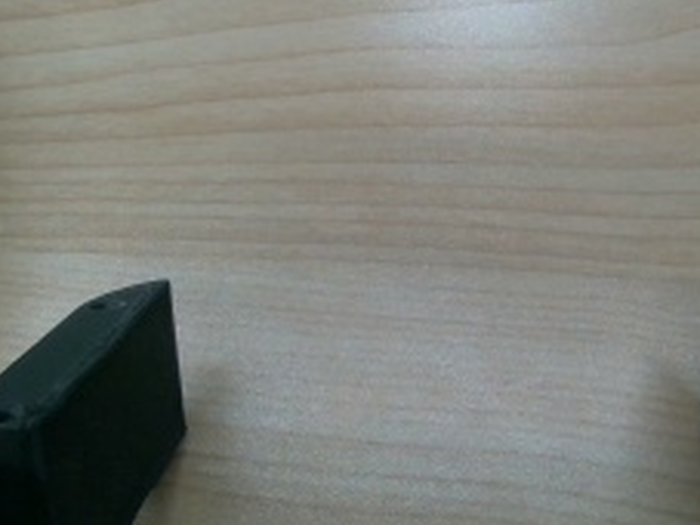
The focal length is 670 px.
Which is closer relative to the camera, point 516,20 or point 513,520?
point 513,520

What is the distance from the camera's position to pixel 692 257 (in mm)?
114

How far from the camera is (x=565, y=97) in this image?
0.13 m

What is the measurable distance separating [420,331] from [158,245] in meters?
0.05

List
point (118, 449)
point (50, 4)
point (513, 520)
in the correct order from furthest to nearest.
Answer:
point (50, 4) > point (513, 520) > point (118, 449)

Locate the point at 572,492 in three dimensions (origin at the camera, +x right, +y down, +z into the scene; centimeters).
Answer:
(3.3, 3.4, 9.6)

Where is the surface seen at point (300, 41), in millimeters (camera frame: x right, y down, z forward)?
(-10, -47, 145)

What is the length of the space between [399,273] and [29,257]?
0.215ft

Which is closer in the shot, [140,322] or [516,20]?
[140,322]

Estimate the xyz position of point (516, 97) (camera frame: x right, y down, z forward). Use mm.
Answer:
(34, -33, 134)

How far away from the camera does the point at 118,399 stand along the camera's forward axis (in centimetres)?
7.4

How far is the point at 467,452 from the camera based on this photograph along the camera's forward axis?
0.329 ft

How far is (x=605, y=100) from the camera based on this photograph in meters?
0.13

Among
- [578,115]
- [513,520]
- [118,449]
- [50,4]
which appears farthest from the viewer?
[50,4]

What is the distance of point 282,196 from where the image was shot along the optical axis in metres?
0.12

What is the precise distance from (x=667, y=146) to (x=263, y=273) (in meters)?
0.08

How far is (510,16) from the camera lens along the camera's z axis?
14.5 centimetres

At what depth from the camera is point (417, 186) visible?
0.12m

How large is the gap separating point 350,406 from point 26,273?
62mm

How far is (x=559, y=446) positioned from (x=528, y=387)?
0.01 metres

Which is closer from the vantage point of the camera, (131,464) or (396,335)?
(131,464)

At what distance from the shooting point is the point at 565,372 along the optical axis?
0.345ft

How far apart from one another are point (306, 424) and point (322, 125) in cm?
6.0
